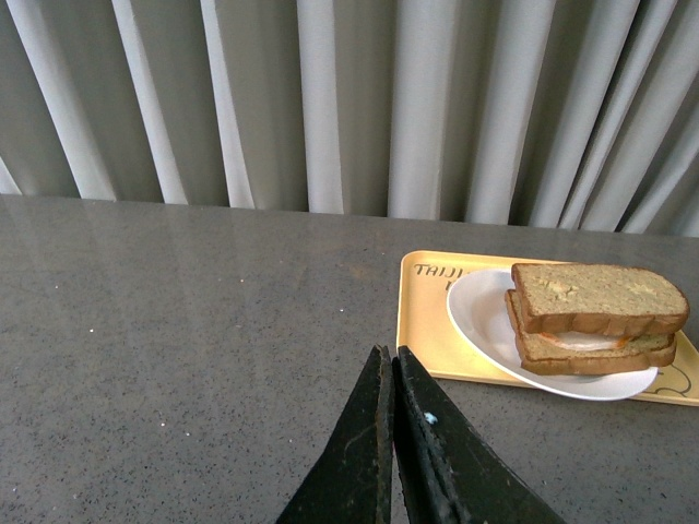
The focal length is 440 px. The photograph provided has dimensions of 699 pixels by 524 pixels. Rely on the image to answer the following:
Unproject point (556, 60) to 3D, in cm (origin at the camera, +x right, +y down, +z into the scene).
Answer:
(27.2, -27.1, 56.6)

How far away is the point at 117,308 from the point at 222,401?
209mm

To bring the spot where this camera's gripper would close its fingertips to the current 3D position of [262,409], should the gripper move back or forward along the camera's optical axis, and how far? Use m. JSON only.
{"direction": "forward", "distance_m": 0.281}

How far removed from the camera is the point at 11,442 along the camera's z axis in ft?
1.158

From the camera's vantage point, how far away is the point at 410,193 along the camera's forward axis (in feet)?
2.218

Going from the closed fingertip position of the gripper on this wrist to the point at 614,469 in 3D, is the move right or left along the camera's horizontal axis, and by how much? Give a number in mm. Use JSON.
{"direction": "right", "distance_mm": 197}

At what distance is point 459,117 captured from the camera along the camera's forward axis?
0.619 meters

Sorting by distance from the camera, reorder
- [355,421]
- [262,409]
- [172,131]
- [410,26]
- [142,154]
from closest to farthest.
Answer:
1. [355,421]
2. [262,409]
3. [410,26]
4. [172,131]
5. [142,154]

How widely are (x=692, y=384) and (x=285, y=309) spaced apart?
1.376 ft

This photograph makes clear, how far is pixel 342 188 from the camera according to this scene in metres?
0.679

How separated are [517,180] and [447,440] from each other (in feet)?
2.189

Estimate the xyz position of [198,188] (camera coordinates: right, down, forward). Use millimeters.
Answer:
(-254, -132, 729)

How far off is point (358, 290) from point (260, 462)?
0.816 ft

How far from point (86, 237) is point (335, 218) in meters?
0.382

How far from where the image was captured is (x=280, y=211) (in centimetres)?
74.2

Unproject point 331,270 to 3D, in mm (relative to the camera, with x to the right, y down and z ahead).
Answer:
(-24, 5, 582)

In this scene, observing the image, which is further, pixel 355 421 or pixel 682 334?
pixel 682 334

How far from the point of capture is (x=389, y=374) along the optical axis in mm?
86

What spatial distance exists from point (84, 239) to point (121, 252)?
0.080 metres

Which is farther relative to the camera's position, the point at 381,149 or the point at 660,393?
the point at 381,149

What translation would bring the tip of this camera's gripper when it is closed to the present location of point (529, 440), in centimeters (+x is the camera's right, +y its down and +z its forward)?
(14.0, 12.3, 25.6)

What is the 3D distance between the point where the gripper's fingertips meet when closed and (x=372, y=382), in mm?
19

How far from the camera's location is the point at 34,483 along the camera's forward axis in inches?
12.76

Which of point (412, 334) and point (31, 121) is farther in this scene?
point (31, 121)

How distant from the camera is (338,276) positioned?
22.41 inches

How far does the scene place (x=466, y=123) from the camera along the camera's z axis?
632mm

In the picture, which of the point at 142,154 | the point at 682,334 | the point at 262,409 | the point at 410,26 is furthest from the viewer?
the point at 142,154
